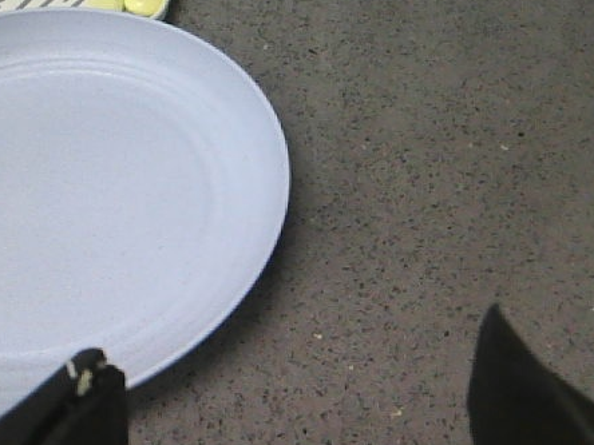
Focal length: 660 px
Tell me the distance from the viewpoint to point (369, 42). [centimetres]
The range from the camera to point (369, 42) is 38.9 cm.
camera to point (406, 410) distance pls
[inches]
From the lens, point (406, 410) is about 10.2 in away.
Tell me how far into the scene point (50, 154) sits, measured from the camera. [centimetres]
Along the camera's viewing axis, point (50, 154) is 32.3 cm out.
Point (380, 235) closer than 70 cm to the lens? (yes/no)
yes
